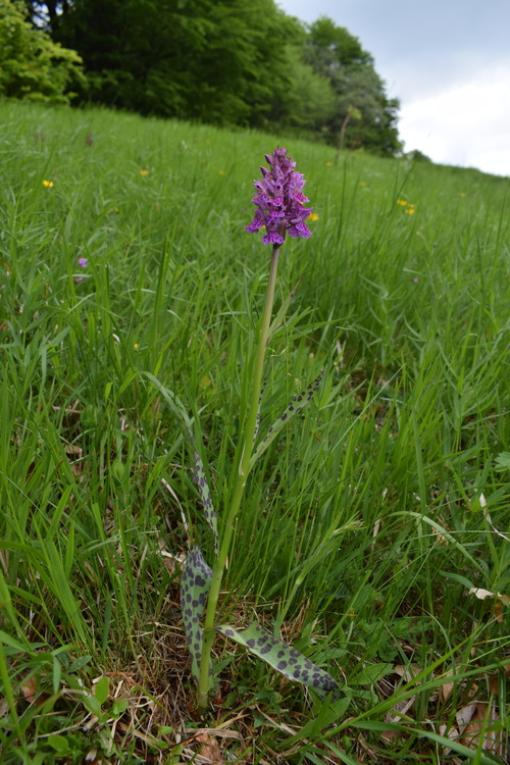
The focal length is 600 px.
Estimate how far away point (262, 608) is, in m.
0.455
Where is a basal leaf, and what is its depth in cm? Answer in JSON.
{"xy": [195, 603], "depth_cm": 39.3}
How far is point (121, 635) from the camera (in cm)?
41.0
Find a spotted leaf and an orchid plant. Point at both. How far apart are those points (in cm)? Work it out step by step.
Spotted leaf: pixel (197, 458), depth ≈ 38.6 cm
Orchid plant: pixel (196, 571), depth ≈ 38.9 cm
Difference across the image ≈ 7.4 cm
Depth difference = 38.9 - 38.6 = 0.3 cm
Total distance = √(difference across the image² + depth difference²) = √(7.4² + 0.3²) = 7.4 cm
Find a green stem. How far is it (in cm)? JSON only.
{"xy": [238, 490], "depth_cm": 37.3}
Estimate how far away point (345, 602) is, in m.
0.459
